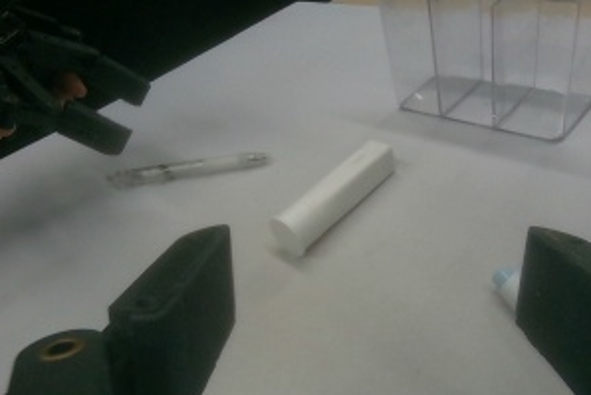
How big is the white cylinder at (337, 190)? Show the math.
Real size ≈ 9.1 cm
Endpoints: (279, 244), (388, 145)
Apparent size = √((388 − 279)² + (244 − 145)²) = 147 px
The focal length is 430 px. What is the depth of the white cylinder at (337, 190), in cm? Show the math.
Distance from the camera = focal length × real size / apparent size = 430 × 9.1 / 147 = 26.6 cm
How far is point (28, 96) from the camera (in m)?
0.262
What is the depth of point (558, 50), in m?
0.227
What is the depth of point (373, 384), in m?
0.180
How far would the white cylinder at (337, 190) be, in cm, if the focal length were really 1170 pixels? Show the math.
Distance from the camera = focal length × real size / apparent size = 1170 × 9.1 / 147 = 72.4 cm
